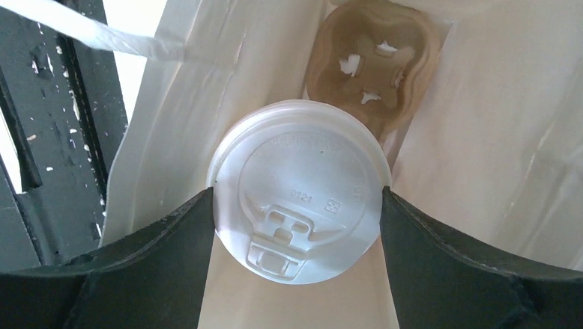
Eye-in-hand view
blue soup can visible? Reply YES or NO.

NO

Please tell me the depth of the lidded coffee cup at <303, 167> as seen from the camera. In m, please. It may not be in the frame, in which case answer missing.

0.141

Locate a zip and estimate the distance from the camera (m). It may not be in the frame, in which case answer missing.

missing

